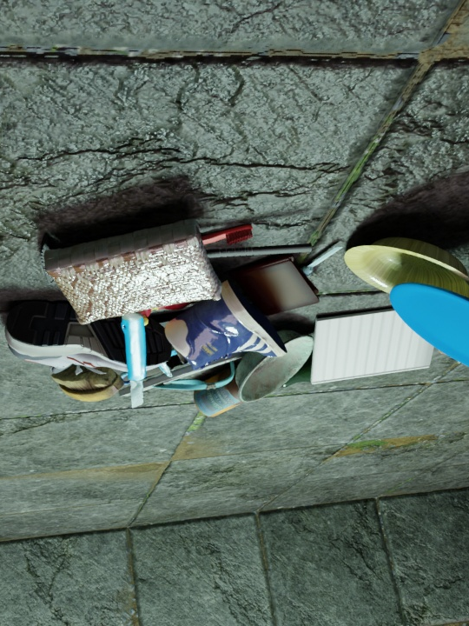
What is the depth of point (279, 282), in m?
1.084
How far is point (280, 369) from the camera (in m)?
1.293
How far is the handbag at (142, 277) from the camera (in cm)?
93.2
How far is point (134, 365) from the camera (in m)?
1.067
